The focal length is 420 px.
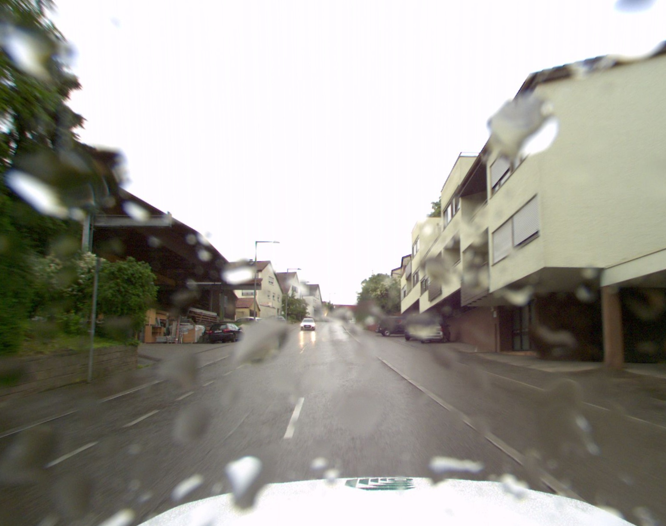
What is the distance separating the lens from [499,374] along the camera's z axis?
1104cm

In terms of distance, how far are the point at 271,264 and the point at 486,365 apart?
67617 mm

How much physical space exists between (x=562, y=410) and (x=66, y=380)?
35.3 ft

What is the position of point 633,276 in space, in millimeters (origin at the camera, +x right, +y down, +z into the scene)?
(7629, 318, 9891)

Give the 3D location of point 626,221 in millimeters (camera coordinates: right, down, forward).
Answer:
(8399, -1184, 11356)

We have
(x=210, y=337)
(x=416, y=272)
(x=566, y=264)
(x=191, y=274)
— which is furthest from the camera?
(x=191, y=274)

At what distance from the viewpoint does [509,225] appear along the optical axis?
14.2 m

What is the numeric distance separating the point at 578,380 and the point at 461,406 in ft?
14.5

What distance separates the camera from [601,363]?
12.1 meters

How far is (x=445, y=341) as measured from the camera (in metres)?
25.8

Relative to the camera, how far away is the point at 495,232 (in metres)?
15.6

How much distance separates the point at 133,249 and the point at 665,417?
38.3 m

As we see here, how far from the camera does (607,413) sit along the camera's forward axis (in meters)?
5.89

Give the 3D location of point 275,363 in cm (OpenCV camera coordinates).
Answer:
(-213, 385, 1590)

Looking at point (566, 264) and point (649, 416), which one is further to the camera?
point (566, 264)

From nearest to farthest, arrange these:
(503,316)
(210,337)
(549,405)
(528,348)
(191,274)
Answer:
(549,405)
(528,348)
(503,316)
(210,337)
(191,274)

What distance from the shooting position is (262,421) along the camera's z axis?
646cm

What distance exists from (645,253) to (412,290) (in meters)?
32.5

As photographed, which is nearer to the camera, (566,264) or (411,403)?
(411,403)

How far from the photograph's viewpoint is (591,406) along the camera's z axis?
21.3ft

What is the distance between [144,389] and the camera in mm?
10424

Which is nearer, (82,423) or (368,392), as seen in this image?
(82,423)

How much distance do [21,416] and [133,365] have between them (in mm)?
6294
